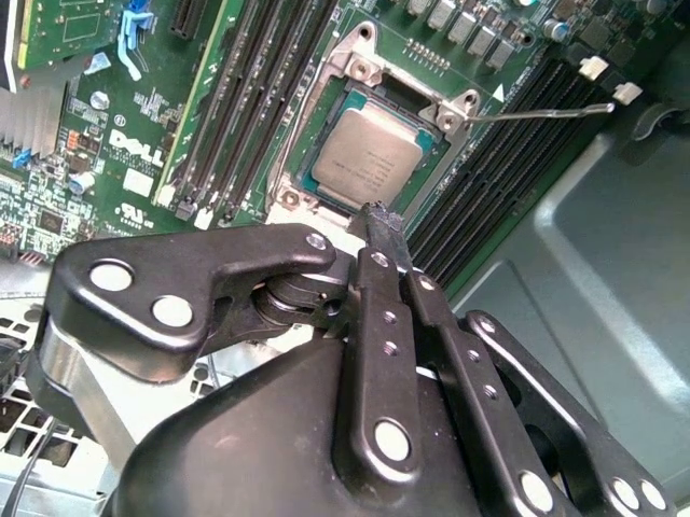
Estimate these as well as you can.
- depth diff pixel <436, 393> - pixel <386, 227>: -61 mm
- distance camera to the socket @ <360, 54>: 181 mm
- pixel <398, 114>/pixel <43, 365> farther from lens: pixel <398, 114>
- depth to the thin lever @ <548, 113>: 150 mm
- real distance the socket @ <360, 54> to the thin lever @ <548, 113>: 81 mm
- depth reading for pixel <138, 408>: 64 mm
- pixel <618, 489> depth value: 81 mm
